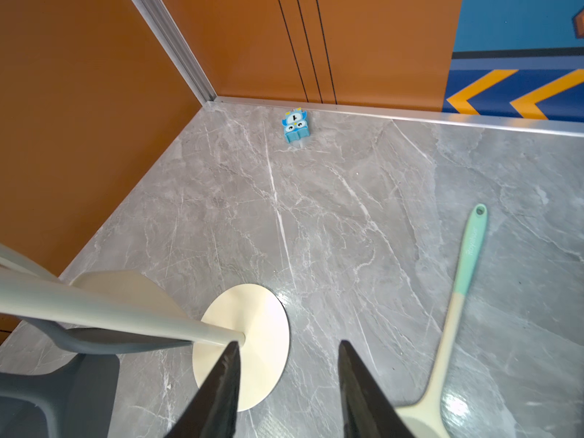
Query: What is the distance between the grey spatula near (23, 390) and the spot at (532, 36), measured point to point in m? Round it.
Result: 0.57 m
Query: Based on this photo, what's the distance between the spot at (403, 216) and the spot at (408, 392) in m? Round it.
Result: 0.19 m
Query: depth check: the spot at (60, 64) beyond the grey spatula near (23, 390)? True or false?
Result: True
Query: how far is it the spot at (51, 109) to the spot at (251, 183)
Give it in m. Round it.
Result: 0.42 m
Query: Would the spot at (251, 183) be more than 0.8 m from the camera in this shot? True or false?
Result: False
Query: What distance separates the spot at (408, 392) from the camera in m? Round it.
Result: 0.25 m
